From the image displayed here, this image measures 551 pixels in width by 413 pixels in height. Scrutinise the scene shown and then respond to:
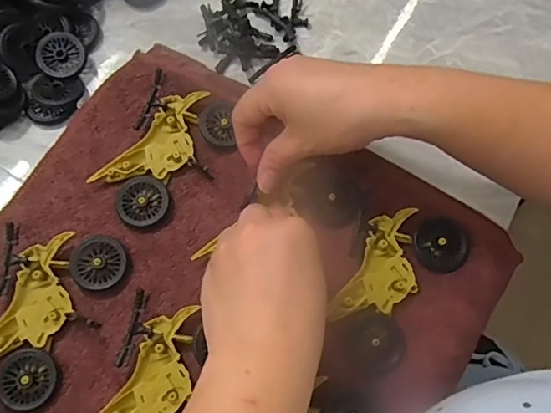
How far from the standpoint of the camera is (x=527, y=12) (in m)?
0.446

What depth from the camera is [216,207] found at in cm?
37.2

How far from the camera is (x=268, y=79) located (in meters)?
0.317

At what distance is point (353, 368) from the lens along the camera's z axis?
329mm

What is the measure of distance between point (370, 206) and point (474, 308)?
0.317 feet

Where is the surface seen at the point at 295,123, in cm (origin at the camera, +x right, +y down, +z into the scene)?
(1.3, -5.2, 31.9)

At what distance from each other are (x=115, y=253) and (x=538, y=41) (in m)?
0.387

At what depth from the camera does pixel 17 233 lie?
0.349 metres

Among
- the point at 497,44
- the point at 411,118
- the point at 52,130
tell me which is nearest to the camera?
the point at 411,118

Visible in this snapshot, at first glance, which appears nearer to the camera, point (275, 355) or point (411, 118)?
point (275, 355)

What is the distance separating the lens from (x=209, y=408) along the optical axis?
9.43 inches

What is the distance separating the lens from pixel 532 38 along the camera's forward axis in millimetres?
438

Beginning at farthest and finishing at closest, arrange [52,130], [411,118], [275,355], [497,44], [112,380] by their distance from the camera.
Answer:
1. [497,44]
2. [52,130]
3. [112,380]
4. [411,118]
5. [275,355]

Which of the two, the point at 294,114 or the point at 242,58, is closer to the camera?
the point at 294,114

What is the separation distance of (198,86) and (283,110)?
108mm

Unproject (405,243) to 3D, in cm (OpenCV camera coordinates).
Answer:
(9.0, 2.6, 35.6)

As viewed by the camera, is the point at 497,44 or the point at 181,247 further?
the point at 497,44

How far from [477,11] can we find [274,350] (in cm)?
35.8

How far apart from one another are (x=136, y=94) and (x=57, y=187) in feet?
0.308

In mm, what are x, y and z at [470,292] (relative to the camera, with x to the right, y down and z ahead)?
(132, 58, 346)

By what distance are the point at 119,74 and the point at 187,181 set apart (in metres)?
0.108

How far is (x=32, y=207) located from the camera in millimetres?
365

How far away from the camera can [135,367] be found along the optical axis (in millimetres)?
324
